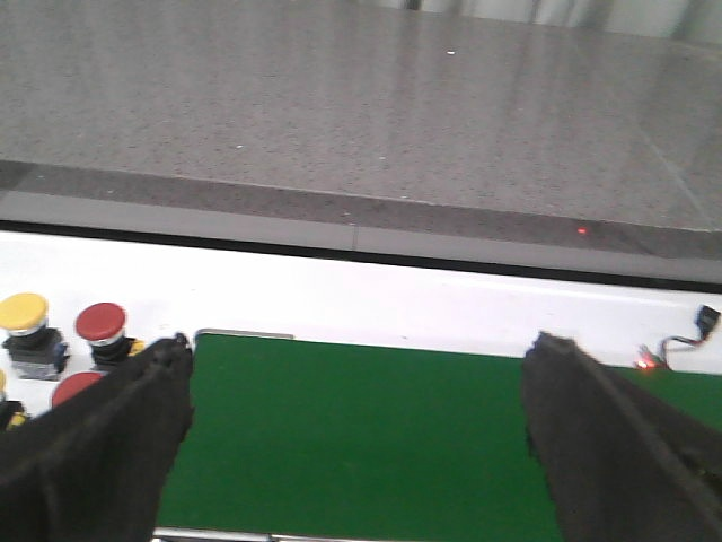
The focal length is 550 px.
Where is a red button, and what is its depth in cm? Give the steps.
Pixel: (102, 321)
Endpoints: (76, 321), (124, 321)
Apparent size = 124 − 76 = 48 px
Physical size ≈ 3.6 cm
Depth = focal length × physical size / apparent size = 550 × 3.6 / 48 = 41.2 cm
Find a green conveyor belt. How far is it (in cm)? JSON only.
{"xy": [317, 439], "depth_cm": 38.7}
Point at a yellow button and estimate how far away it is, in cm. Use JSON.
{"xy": [24, 311], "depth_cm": 43.7}
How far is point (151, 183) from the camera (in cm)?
56.0
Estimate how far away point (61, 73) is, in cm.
69.6
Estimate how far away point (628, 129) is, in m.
0.75
